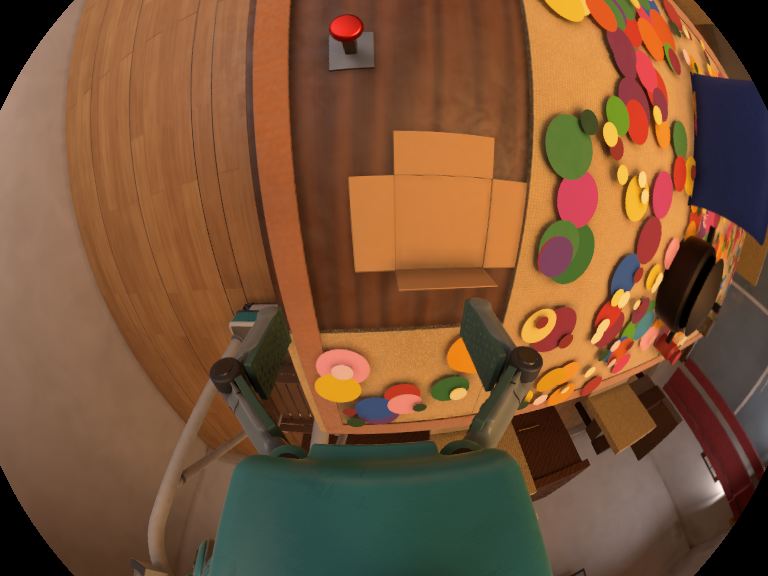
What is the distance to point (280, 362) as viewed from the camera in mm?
120

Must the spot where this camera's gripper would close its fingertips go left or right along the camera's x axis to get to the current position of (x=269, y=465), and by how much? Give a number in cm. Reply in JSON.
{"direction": "left", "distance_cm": 2.1}

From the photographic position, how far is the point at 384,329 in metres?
0.433

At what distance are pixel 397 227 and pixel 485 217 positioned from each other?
0.131 metres

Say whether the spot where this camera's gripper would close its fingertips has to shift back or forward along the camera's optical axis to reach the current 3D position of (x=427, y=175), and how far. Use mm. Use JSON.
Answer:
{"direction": "forward", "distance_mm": 179}

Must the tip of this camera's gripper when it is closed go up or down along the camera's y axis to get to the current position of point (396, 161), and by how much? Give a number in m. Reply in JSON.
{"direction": "up", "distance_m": 0.181}

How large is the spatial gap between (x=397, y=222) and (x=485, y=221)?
13.1cm

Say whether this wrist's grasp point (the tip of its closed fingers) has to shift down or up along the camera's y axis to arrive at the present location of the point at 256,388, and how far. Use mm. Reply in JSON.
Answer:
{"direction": "down", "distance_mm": 27}

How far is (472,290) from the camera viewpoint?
1.340 ft

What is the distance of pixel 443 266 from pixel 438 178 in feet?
0.436

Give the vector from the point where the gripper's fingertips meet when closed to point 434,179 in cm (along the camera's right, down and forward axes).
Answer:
(7.3, -16.3, 18.2)

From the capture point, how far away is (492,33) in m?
0.205

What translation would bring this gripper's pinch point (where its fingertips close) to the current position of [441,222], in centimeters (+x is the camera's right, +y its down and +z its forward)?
(8.7, -11.1, 21.2)

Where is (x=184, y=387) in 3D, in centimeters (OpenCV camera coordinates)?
(-186.3, 92.9, 174.1)

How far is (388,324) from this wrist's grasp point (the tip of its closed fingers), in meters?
0.304

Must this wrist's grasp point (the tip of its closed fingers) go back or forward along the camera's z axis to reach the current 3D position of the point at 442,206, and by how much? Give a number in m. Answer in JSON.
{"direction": "forward", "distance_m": 0.201}

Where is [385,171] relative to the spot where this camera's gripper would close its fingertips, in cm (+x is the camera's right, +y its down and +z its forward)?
(0.7, -17.2, 17.8)

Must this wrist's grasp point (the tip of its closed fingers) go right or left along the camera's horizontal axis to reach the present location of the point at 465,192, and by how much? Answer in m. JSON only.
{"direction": "right", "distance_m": 0.119}

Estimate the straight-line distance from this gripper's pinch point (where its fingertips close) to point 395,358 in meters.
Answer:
0.346

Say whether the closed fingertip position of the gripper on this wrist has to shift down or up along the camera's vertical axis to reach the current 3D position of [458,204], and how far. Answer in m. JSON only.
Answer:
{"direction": "up", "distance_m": 0.135}
